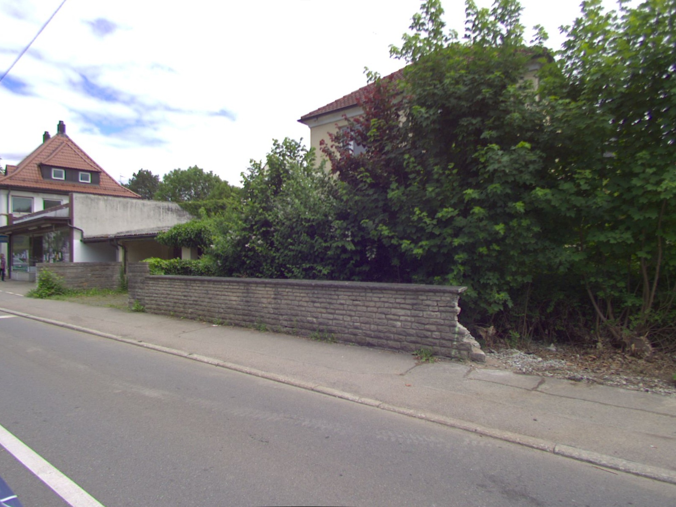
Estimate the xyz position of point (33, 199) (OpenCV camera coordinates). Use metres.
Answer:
(-23.61, -4.10, 31.08)

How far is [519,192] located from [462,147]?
1.56 metres

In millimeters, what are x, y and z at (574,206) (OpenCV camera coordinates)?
(3490, -677, 6524)

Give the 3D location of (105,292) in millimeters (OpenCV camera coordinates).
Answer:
(-9728, 1599, 17021)

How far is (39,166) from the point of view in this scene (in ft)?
105

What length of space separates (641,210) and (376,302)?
3.91 m

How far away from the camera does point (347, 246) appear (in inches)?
330

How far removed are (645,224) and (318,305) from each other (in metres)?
5.01

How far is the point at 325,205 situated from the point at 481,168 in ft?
9.65

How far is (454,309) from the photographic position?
19.5 ft

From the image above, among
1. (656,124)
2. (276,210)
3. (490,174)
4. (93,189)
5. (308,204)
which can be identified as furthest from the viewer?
(93,189)

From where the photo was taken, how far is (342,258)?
8.41 meters

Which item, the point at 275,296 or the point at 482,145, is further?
the point at 275,296

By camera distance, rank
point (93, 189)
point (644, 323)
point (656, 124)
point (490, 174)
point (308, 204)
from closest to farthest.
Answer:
point (656, 124), point (644, 323), point (490, 174), point (308, 204), point (93, 189)

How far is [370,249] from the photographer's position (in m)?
8.08

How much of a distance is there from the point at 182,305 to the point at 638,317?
8.78m

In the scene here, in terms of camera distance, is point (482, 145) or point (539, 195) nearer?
point (539, 195)

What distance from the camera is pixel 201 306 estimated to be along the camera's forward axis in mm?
9253

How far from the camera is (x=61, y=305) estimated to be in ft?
41.8

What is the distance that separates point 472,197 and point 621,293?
2688mm

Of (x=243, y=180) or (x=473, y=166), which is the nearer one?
(x=473, y=166)

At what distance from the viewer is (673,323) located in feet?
23.2

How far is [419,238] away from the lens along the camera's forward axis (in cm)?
753
